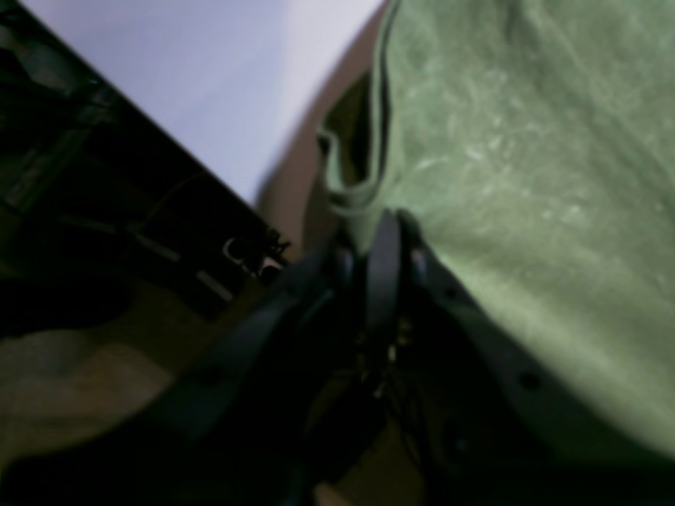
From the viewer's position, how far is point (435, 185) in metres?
0.132

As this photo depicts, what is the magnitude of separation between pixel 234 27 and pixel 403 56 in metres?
0.061

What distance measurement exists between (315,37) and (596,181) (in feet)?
0.387

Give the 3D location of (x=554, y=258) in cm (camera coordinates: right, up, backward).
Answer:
(8.3, -0.2, -13.9)

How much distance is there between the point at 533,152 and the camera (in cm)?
13.8

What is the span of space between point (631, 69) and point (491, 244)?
0.088 meters

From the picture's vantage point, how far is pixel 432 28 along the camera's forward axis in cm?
13.4

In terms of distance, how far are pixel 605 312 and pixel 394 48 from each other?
12.8cm

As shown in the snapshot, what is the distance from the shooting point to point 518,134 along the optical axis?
137 mm

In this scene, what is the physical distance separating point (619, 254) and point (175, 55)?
0.594ft

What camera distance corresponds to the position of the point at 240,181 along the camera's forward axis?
144 mm

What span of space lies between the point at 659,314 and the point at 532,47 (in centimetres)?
11.5

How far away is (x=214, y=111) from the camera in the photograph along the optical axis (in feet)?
0.465

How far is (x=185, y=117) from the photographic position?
142 mm

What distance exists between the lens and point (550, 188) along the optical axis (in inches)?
5.46

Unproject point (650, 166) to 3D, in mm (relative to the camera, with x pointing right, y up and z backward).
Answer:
(119, 33, -135)

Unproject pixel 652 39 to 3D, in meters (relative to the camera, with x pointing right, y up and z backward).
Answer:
(0.121, 0.082, -0.136)

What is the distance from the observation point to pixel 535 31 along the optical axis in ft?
0.433
